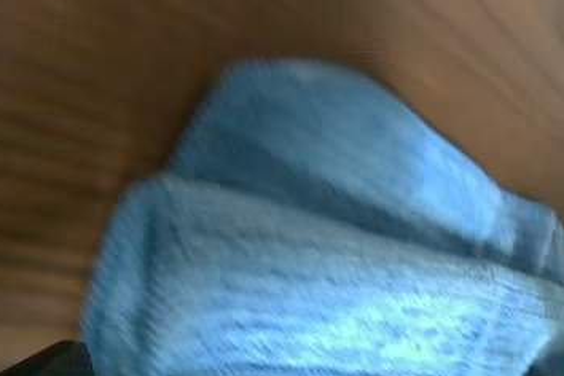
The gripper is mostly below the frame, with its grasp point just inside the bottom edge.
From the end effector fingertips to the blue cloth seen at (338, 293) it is 7 cm.
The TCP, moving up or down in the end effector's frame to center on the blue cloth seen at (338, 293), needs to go 3 cm down.
